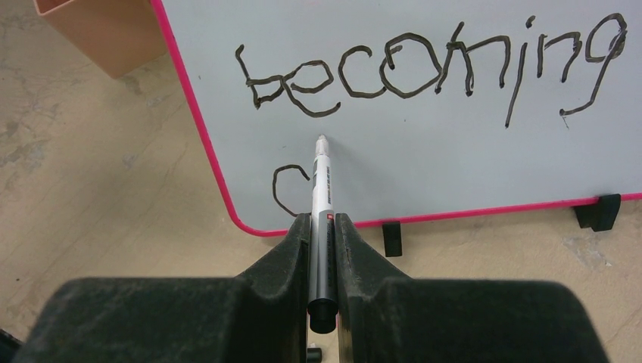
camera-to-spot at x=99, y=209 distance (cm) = 32
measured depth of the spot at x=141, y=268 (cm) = 29
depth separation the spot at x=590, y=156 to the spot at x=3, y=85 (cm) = 16
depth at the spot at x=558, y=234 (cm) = 26
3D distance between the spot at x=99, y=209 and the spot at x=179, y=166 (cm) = 9
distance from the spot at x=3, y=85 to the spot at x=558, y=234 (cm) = 60
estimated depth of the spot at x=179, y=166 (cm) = 32
